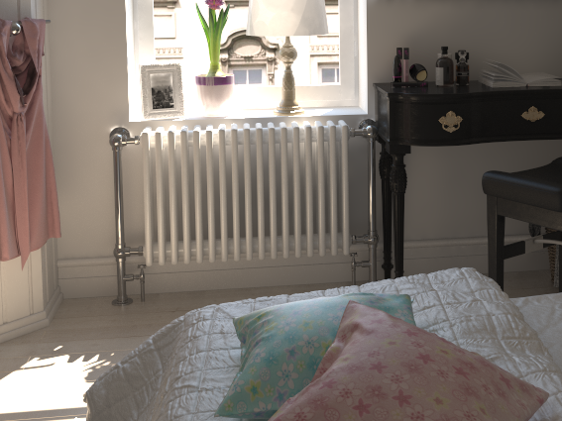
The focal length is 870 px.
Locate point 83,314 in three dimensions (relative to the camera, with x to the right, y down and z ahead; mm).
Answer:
(-731, 376, 3482)

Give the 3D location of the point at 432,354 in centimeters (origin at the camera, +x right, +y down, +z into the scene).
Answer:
(23, 21, 134)

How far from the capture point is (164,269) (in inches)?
144

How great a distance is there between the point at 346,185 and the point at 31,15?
4.35 ft

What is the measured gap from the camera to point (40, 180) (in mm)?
3224

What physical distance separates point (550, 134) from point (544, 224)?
614mm

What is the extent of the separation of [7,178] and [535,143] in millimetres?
2071

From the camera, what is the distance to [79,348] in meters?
3.17

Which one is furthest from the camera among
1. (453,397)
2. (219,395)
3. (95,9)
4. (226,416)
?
(95,9)

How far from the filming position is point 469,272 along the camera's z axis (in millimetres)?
2049

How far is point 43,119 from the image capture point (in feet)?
10.5

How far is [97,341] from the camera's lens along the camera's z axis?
3225 millimetres

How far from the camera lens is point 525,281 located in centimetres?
362

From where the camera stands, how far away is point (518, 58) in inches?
139

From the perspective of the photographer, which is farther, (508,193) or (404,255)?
(404,255)

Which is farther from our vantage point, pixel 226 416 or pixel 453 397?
pixel 226 416

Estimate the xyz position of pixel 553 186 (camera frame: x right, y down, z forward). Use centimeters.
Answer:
(85, -7, 268)

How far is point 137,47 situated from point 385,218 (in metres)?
1.26

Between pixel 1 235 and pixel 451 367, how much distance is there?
2.12m

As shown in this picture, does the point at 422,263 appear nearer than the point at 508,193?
No

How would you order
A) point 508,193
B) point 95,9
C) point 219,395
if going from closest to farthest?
point 219,395 < point 508,193 < point 95,9

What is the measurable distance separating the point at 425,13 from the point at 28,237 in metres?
1.72

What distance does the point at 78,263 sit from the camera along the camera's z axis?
362cm
